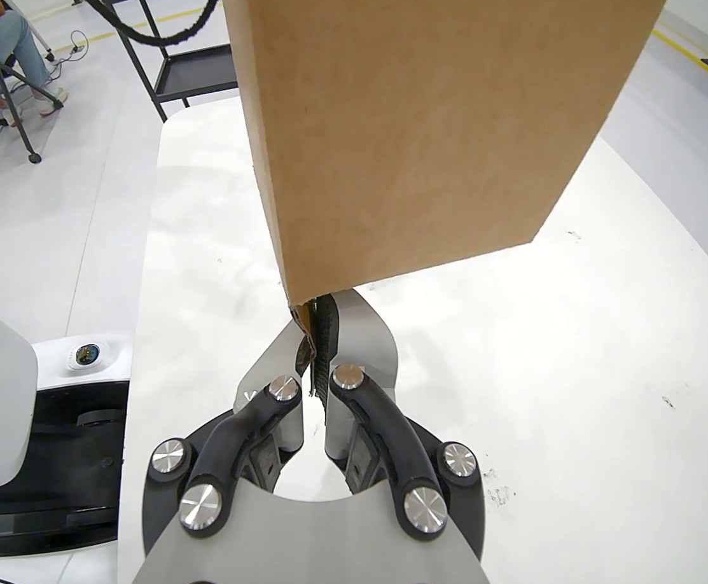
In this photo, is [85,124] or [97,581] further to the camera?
[85,124]

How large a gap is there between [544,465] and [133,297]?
1.164 meters

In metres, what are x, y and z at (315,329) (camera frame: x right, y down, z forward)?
(-0.017, 0.016, 0.116)

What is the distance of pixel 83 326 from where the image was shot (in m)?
0.903

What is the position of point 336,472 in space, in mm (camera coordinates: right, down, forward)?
(-16, 141, 229)

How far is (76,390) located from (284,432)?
2.443ft

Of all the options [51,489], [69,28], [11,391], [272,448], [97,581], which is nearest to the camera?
[272,448]

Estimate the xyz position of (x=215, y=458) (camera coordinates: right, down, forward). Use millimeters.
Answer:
(-31, 38, 64)

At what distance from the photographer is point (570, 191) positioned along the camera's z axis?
0.370 meters

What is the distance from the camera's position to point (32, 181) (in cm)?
127.6

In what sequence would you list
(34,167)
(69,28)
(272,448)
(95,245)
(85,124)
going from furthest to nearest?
(69,28) > (85,124) > (34,167) > (95,245) > (272,448)

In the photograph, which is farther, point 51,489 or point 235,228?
point 51,489

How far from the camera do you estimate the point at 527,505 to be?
0.713ft

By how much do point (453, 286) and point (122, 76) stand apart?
249.1 cm

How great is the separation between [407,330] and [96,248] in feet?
4.302

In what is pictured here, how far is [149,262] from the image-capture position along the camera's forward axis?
327 mm

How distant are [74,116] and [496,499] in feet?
7.960

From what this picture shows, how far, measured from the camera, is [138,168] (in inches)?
50.94

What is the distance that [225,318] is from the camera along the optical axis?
0.962ft

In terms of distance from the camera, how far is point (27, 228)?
1.129 meters

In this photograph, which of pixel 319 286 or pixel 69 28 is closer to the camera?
pixel 319 286

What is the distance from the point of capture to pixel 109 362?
22.60 inches

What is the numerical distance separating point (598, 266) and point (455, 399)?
211mm
